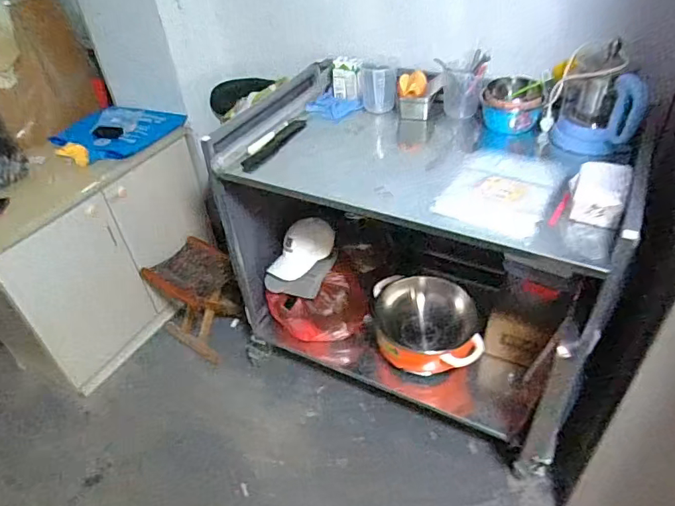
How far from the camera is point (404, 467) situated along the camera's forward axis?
1510 mm

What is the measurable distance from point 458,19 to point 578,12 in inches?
12.76

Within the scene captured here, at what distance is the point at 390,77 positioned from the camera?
4.835 ft

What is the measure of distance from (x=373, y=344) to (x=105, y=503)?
99.3 centimetres

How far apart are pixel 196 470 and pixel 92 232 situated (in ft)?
2.963

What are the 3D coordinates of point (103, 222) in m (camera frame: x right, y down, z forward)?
(-0.840, -0.108, 1.753)

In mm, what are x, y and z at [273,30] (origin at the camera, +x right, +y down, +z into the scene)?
(-244, -849, 1866)

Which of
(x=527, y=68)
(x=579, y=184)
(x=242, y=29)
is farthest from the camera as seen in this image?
(x=242, y=29)

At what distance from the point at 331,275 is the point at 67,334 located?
982 millimetres

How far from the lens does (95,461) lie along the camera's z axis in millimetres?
1682

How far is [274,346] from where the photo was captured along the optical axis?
1.839 meters

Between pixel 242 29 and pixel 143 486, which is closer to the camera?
pixel 143 486

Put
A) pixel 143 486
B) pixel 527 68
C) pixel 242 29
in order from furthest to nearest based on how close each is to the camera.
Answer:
1. pixel 242 29
2. pixel 143 486
3. pixel 527 68

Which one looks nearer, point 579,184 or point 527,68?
point 579,184

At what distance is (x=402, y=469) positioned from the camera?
1507mm

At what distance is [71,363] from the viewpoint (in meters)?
1.810

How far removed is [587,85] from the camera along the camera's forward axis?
1221 mm

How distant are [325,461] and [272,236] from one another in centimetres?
75.9

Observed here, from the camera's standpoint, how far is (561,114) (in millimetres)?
1292

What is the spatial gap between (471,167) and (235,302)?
47.98 inches

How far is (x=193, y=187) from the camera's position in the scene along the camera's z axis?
7.038 ft

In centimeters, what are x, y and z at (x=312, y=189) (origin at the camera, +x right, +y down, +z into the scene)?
(-7.6, -19.5, 148.9)

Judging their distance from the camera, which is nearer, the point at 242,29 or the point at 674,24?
the point at 674,24
